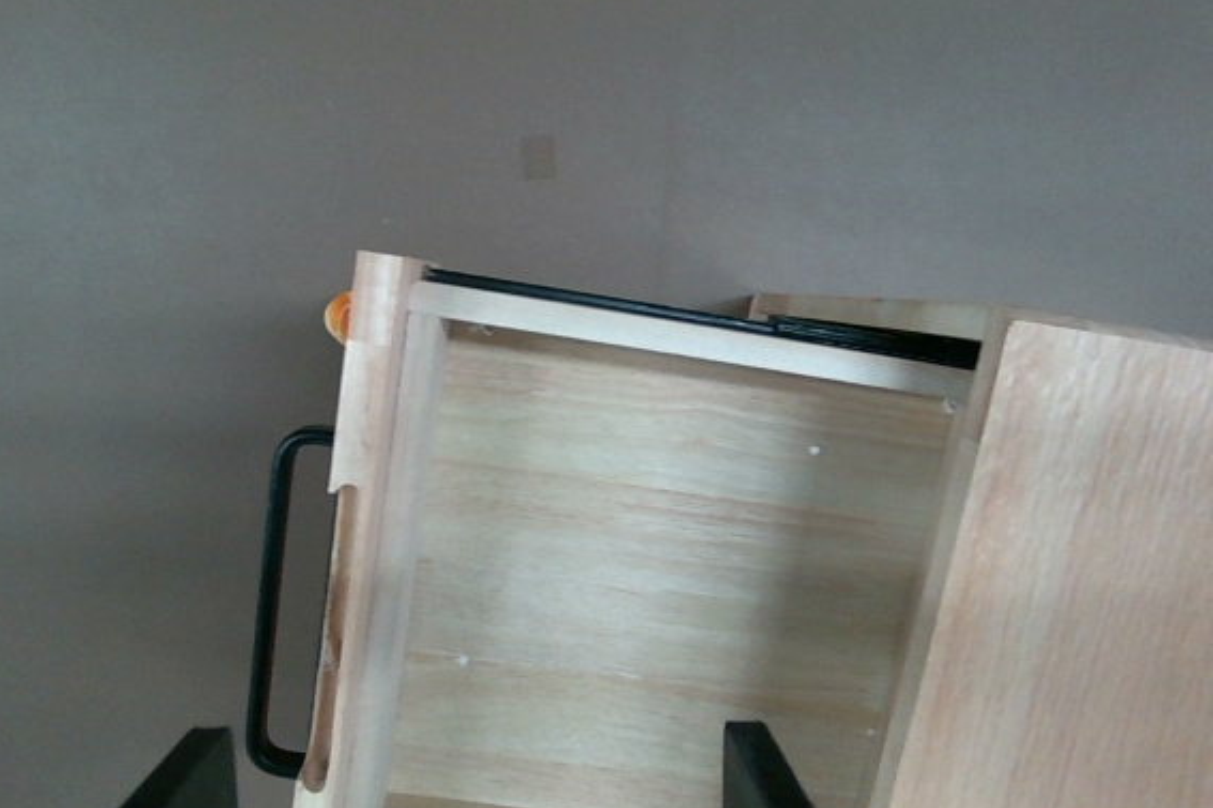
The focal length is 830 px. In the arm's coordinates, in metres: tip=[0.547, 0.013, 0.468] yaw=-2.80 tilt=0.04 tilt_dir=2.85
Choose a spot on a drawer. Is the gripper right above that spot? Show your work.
Drawer: at (655, 571)
Going straight down, the gripper lands at: (491, 443)
Gap right in the picture ≈ 0.083 m
Gap up in the picture ≈ -0.070 m
Picture right, in the arm's axes = (cos(yaw), sin(yaw)) = (cos(-2.80), sin(-2.80)) = (-0.942, -0.335)
Picture up, in the arm's axes = (-sin(yaw), cos(yaw)) = (0.335, -0.942)
Move = gap right × picture right + gap up × picture up = 0.083 × (-0.942, -0.335) + (-0.070) × (0.335, -0.942) = (-0.102, 0.038) m
Goal = tip + move = (0.547, 0.013) + (-0.102, 0.038) = (0.445, 0.051) m
Distance to move = √((-0.102)² + 0.038²) = 0.109 m
Lined up (within 0.02 m)? 0.109 ≥ 0.02, so no
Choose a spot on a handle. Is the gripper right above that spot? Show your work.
Handle: at (270, 616)
Going straight down, the gripper lands at: (491, 443)
Gap right in the picture ≈ -0.101 m
Gap up in the picture ≈ -0.068 m
Picture right, in the arm's axes = (cos(yaw), sin(yaw)) = (cos(-2.80), sin(-2.80)) = (-0.942, -0.335)
Picture up, in the arm's axes = (-sin(yaw), cos(yaw)) = (0.335, -0.942)
Move = gap right × picture right + gap up × picture up = -0.101 × (-0.942, -0.335) + (-0.068) × (0.335, -0.942) = (0.072, 0.098) m
Goal = tip + move = (0.547, 0.013) + (0.072, 0.098) = (0.619, 0.111) m
Distance to move = √(0.072² + 0.098²) = 0.122 m
Lined up (within 0.02 m)? 0.122 ≥ 0.02, so no
